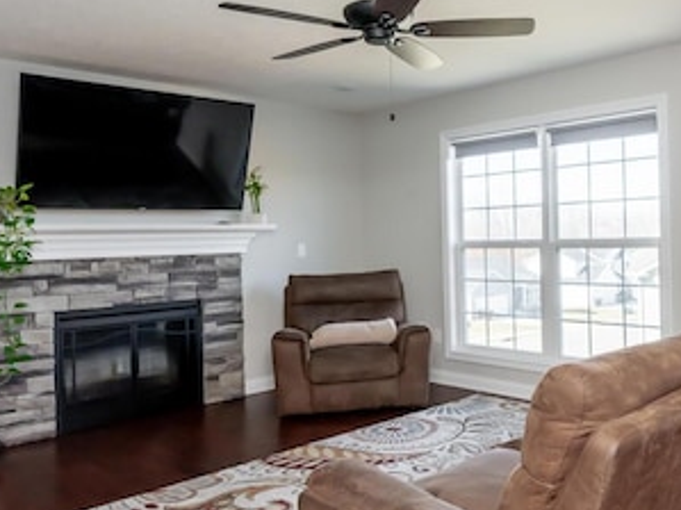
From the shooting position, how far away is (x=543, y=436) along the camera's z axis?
1471mm

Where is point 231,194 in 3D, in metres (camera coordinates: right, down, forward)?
(-0.83, -0.48, 5.62)

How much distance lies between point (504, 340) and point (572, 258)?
0.93 m

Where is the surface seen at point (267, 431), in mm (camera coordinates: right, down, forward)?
(-450, 1158, 4668)

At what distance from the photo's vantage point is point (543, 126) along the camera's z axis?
16.4ft

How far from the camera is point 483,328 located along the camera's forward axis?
5625 mm

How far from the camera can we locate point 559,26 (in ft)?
12.5

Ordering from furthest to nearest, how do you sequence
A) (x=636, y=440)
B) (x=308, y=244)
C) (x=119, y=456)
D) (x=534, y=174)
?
(x=308, y=244) > (x=534, y=174) > (x=119, y=456) > (x=636, y=440)

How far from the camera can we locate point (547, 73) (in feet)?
16.1

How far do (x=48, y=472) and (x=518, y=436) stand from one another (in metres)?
2.71

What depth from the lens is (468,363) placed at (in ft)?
18.5

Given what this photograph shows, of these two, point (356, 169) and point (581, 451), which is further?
point (356, 169)

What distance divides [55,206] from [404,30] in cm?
296

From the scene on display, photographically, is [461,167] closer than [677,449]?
No

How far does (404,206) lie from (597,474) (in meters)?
4.93

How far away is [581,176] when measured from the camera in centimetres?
485

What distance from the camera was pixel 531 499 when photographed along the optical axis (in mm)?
1498

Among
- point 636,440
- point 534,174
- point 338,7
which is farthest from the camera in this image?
point 534,174

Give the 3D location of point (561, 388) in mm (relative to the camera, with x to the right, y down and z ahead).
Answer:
(482, 289, 1443)

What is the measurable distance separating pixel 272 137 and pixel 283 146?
0.13 m

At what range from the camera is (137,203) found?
17.0 ft

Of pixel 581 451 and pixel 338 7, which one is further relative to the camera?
pixel 338 7

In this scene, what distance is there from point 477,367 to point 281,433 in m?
1.81
